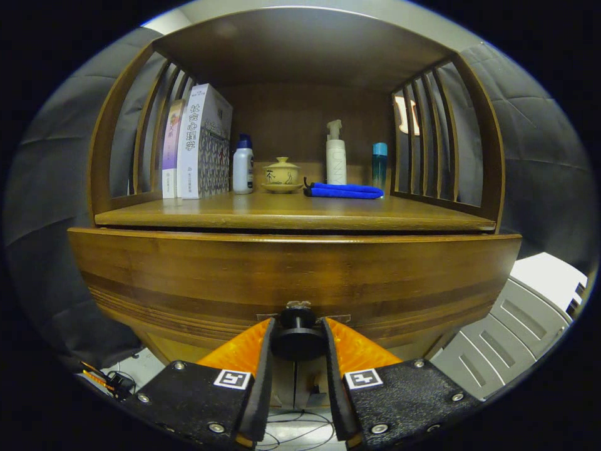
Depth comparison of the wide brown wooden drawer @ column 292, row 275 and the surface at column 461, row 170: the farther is the surface at column 461, row 170.
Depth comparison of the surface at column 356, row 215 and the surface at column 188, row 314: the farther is the surface at column 356, row 215.
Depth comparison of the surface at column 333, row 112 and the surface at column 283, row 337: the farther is the surface at column 333, row 112.
